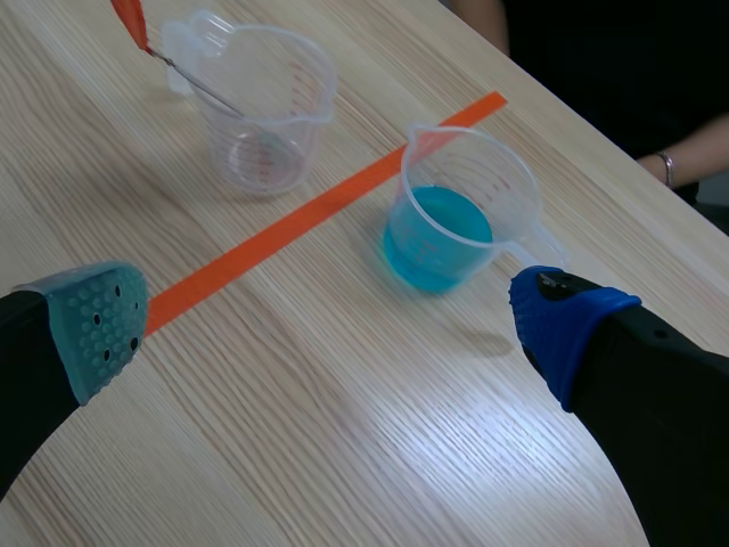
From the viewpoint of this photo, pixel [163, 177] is 32.7 cm away.
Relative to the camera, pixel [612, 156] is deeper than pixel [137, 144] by 12.9 cm.
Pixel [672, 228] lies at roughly 43.5 cm from the camera.
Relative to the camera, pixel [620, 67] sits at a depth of 57.7 cm.
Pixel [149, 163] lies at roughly 33.0 cm from the camera.
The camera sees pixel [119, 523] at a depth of 22.6 cm.
